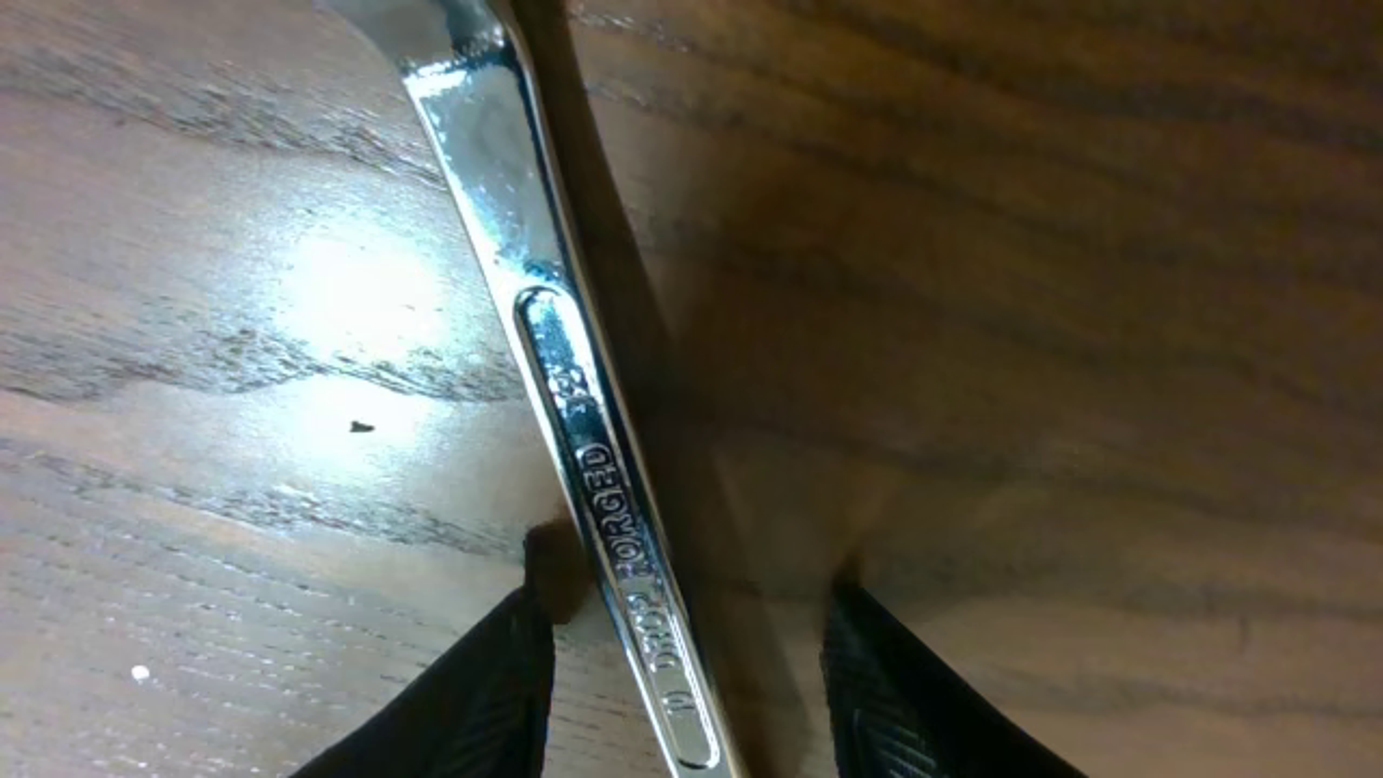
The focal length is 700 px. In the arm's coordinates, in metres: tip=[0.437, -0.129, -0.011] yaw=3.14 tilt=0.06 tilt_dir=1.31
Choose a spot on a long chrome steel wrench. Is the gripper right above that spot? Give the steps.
Long chrome steel wrench: at (595, 476)
Spot straight below the gripper: (683, 643)
Gap right in the image: about -0.011 m
Gap up in the image: about 0.028 m
Image right, in the arm's axes = (cos(yaw), sin(yaw)) = (cos(3.14), sin(3.14)) = (-1.000, 0.002)
Image up, in the arm's axes = (-sin(yaw), cos(yaw)) = (-0.002, -1.000)
Move = gap right * image right + gap up * image up = -0.011 * (-1.000, 0.002) + 0.028 * (-0.002, -1.000) = (0.011, -0.028) m
Goal = tip + move = (0.437, -0.129) + (0.011, -0.028) = (0.448, -0.157) m
Distance to move = sqrt(0.011^2 + (-0.028)^2) = 0.030 m
Lined up (within 0.02 m)? 0.030 >= 0.02, so no
